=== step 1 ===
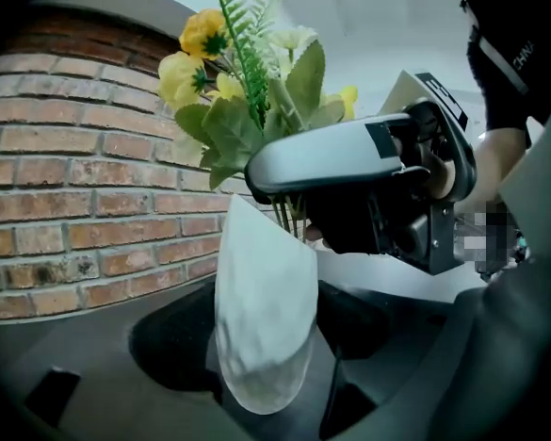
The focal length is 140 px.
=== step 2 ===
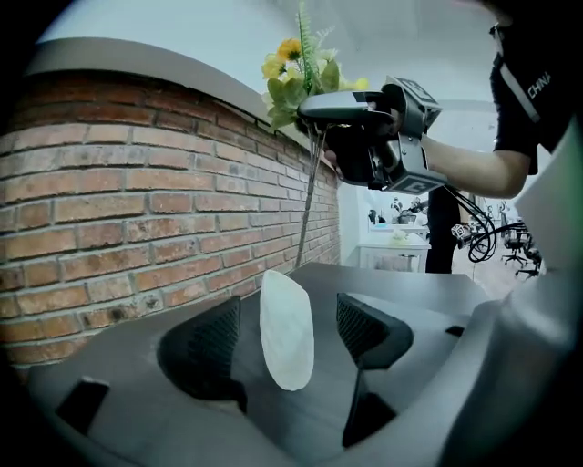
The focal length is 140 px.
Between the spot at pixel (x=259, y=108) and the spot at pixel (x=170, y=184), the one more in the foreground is the spot at pixel (x=170, y=184).
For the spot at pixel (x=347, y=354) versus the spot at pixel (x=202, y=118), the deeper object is the spot at pixel (x=202, y=118).
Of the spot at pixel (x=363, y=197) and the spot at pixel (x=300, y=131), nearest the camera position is the spot at pixel (x=300, y=131).
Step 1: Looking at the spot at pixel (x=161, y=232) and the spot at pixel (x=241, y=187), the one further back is the spot at pixel (x=241, y=187).
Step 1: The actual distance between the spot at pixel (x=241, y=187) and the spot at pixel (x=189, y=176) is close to 19.1 centimetres.
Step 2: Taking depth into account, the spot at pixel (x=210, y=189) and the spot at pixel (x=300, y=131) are 32.9 centimetres apart.
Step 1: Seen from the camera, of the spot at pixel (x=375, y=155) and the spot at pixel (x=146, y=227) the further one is the spot at pixel (x=146, y=227).
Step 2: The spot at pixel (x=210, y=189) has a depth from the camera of 36.4 centimetres.
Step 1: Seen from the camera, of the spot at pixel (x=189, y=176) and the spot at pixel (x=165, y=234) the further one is the spot at pixel (x=189, y=176).
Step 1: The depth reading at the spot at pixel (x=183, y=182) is 30.6 centimetres.
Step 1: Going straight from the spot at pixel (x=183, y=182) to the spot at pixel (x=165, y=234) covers 13.4 centimetres.
